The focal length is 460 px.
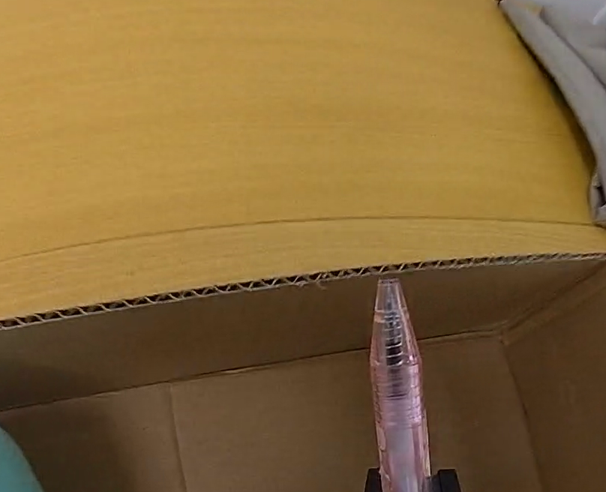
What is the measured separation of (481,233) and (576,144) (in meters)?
0.18

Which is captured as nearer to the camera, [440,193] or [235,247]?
[235,247]

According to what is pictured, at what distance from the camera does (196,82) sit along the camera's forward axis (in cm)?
28.8

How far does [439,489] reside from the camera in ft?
0.30

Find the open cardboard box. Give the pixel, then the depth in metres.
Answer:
(564, 415), 0.167 metres

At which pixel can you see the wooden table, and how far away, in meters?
(189, 108), 0.274 meters

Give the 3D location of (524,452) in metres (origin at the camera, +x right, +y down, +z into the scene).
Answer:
(0.105, 0.097, 0.185)

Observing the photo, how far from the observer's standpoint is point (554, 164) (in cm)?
32.1

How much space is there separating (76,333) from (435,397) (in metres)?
0.15

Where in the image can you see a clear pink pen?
[401,415]

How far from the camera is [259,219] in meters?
0.24

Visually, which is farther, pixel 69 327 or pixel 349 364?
pixel 349 364

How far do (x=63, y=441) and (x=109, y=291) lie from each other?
7.2 centimetres

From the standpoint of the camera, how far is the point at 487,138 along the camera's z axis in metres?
0.32

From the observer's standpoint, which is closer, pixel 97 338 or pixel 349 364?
pixel 97 338

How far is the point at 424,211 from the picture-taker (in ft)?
0.86

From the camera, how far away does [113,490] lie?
15.1 centimetres

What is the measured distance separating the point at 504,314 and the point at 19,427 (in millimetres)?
220

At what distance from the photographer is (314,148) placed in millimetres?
273

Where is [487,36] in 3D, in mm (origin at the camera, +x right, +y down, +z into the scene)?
(171, -227, 414)
